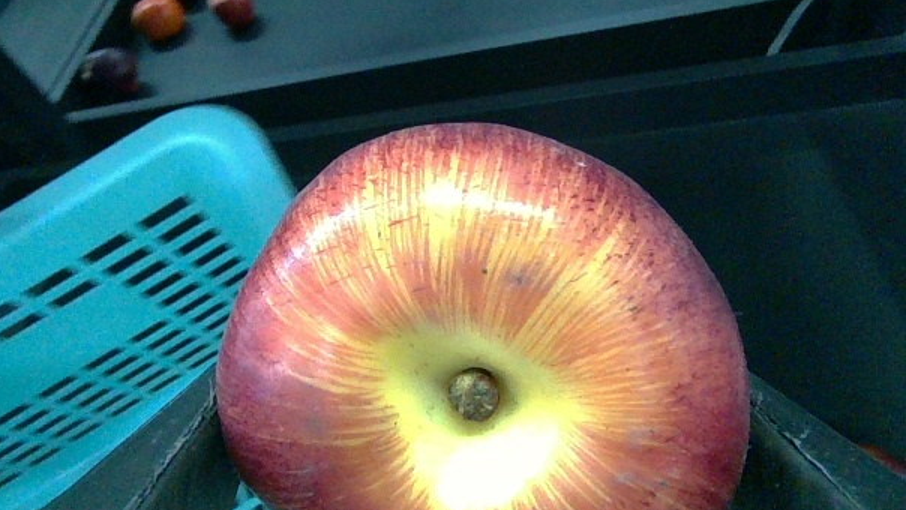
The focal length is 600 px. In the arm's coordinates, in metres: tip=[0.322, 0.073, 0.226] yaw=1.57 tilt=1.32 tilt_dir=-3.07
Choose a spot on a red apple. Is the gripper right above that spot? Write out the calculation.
Red apple: at (479, 369)
Going straight down, the gripper lands at: (472, 373)
Gap right in the picture ≈ 0.004 m
Gap up in the picture ≈ -0.013 m
Picture right, in the arm's axes = (cos(yaw), sin(yaw)) = (cos(1.57), sin(1.57)) = (0.001, 1.000)
Picture up, in the arm's axes = (-sin(yaw), cos(yaw)) = (-1.000, 0.001)
Move = gap right × picture right + gap up × picture up = 0.004 × (0.001, 1.000) + (-0.013) × (-1.000, 0.001) = (0.013, 0.004) m
New position = tip + move = (0.322, 0.073) + (0.013, 0.004) = (0.335, 0.077) m
Distance to move = √(0.013² + 0.004²) = 0.014 m
Lined up (within 0.02 m)? 0.014 < 0.02, so yes
